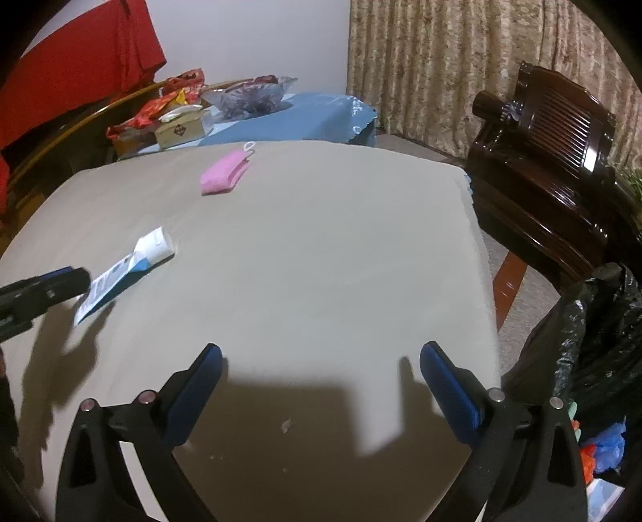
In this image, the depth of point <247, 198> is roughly 24.2cm.
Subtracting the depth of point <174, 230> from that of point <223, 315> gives -6.3cm.
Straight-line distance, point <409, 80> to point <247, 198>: 207.6cm.
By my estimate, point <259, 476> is 8.8cm from the camera.
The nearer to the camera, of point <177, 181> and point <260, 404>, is point <260, 404>.
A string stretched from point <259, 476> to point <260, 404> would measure 4.1cm.
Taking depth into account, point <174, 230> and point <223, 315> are 12.6cm apart.
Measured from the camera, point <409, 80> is 144.9cm away.
